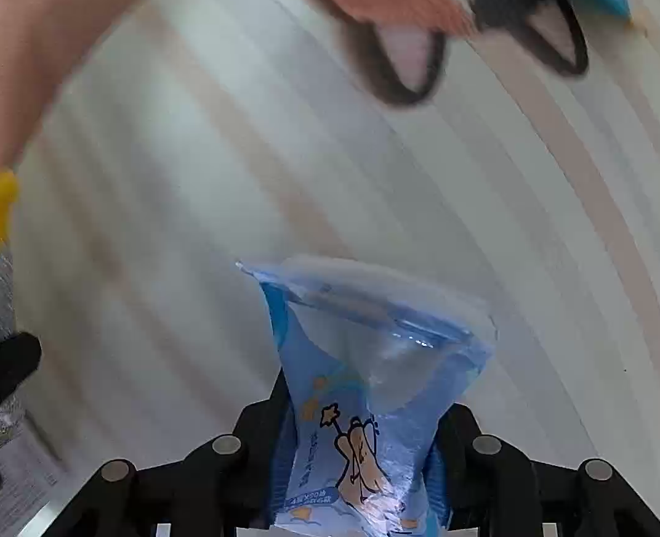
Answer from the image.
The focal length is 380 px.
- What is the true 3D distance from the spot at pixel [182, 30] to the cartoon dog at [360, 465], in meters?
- 0.177 m
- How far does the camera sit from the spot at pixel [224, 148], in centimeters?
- 14.3 cm
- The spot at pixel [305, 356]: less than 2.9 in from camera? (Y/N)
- N
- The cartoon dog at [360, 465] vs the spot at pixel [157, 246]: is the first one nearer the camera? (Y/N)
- Y
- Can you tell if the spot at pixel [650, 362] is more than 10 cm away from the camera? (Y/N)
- Y
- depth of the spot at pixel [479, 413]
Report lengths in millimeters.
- 151 mm
